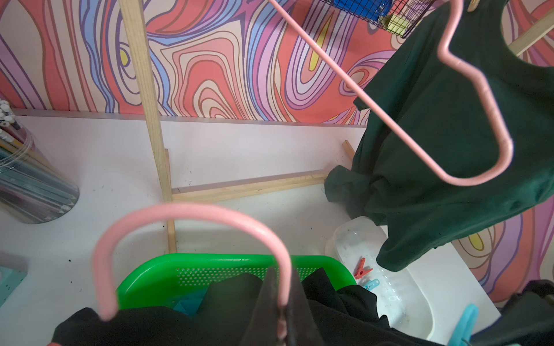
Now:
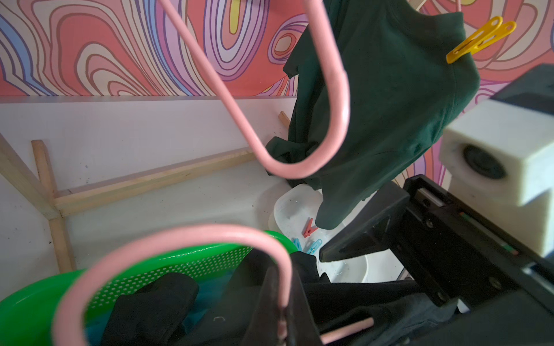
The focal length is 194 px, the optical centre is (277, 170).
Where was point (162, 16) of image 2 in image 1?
[258, 59]
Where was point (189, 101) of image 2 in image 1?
[266, 126]
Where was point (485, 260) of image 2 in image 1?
moved
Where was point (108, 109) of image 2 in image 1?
[207, 129]
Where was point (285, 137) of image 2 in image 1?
[348, 167]
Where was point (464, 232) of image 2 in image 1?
moved
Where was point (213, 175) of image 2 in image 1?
[279, 193]
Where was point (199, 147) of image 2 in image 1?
[270, 167]
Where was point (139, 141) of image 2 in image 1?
[226, 156]
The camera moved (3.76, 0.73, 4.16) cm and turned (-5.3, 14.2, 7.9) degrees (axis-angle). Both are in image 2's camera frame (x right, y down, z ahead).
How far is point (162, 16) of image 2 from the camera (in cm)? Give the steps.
In image 1: (258, 59)
Lens distortion: small, but non-square pixels can throw off triangulation
Depth ≈ 42.6 cm
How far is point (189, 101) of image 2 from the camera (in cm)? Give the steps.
In image 1: (266, 126)
Lens distortion: small
Corrected for the turn = (266, 126) rotated by (5.3, -14.2, -7.9) degrees = (207, 109)
Shift in x = 207 − 189 = 18 px
Pixels from centre = 207 − 277 = -70 px
Depth = (focal length × move right − pixels from centre × move ahead) / shift = (194 × 3.76 − (-70) × 4.16) / 18 = (729.44 − (-291.2)) / 18 = 1020.64 / 18 = 56.7 cm
